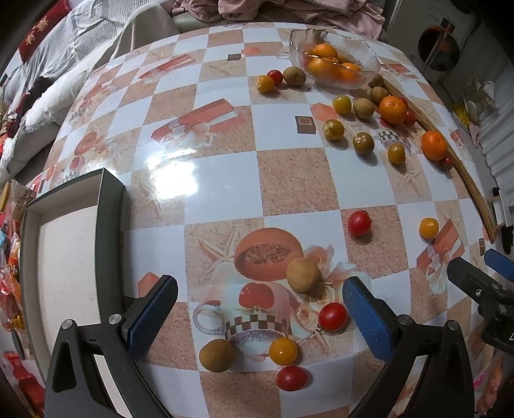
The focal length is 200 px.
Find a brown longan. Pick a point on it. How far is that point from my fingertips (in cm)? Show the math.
Where the fingertips would meet: at (258, 271), depth ≈ 13.1 cm
Brown longan: at (303, 276), depth ≈ 12.7 cm
Ahead = object depth − fingertip depth = 12.7 − 13.1 = -0.4 cm
Right of the fingertips ≈ 3.0 cm
Down from the fingertips ≈ 0.3 cm
Total distance = √(ahead² + right² + down²) = √((-0.4)² + 3.0² + 0.3²) = 3.0 cm
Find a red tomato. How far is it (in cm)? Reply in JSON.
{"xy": [291, 378], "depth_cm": 10.9}
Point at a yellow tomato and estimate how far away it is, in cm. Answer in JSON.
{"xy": [283, 351], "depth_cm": 11.7}
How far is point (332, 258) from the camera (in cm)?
15.0
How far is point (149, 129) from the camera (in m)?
0.189
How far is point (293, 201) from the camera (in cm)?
16.3
